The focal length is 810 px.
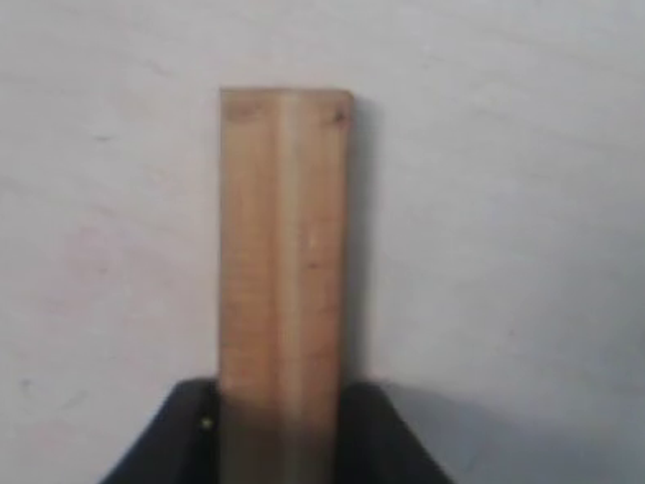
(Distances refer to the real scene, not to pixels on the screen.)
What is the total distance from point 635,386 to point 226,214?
71mm

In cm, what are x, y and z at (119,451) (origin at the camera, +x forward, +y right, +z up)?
(12.2, -3.1, -3.2)

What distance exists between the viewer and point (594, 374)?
129 millimetres

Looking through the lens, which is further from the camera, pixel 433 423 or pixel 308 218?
pixel 433 423

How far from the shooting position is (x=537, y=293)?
0.125 metres

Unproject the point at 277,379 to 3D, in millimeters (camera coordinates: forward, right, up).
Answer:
(108, -6, -18)

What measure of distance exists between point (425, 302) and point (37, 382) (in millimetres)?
59

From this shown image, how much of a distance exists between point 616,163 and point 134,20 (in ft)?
0.235

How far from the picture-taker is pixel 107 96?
0.110 meters

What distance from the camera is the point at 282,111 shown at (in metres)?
0.101

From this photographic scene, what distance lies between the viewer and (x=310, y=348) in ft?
0.353

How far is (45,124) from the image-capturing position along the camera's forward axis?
11.0 cm

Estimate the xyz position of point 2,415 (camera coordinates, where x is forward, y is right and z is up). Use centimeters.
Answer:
(11.9, -4.8, -2.6)

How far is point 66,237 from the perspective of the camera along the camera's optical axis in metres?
0.114

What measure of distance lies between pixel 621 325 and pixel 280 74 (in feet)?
0.211

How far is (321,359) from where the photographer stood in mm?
108

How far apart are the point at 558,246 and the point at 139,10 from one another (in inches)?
2.73

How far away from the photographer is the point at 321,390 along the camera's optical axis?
4.29 inches

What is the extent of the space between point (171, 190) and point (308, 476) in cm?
4.4

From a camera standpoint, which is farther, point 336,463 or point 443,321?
point 443,321
